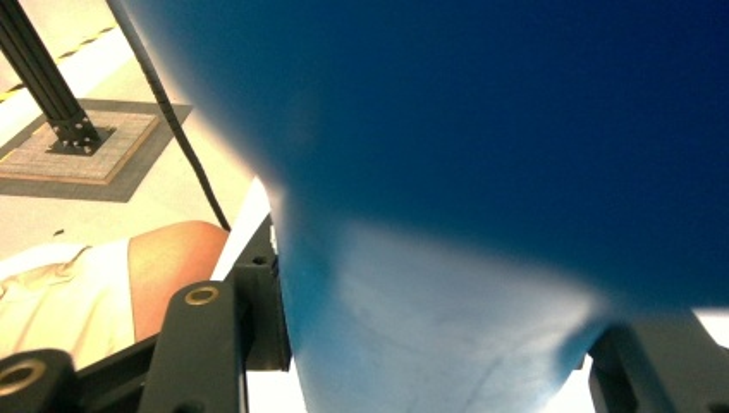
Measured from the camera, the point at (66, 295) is 25.5 cm away.
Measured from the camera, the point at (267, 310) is 8.1 cm away.
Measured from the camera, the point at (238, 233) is 29.5 cm away.
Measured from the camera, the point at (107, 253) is 28.4 cm away.
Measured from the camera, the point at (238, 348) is 6.1 cm away.
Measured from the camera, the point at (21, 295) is 25.0 cm away.
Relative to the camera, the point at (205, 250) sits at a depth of 30.9 cm.
